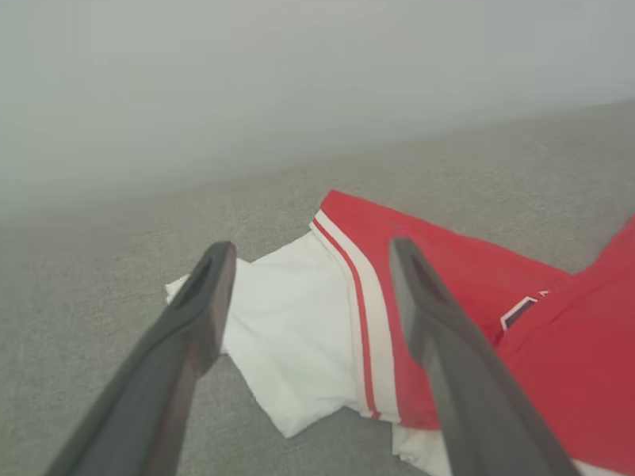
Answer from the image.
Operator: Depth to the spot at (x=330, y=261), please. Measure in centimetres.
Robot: 27.1 centimetres.
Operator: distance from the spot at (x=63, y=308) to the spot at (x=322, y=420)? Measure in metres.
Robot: 0.187 metres.
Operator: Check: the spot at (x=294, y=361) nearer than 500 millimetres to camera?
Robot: Yep.
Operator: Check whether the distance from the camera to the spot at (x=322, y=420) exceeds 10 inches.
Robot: Nope.
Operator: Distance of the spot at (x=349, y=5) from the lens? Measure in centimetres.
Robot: 43.5 centimetres.
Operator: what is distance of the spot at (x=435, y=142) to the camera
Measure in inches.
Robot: 15.5 inches.
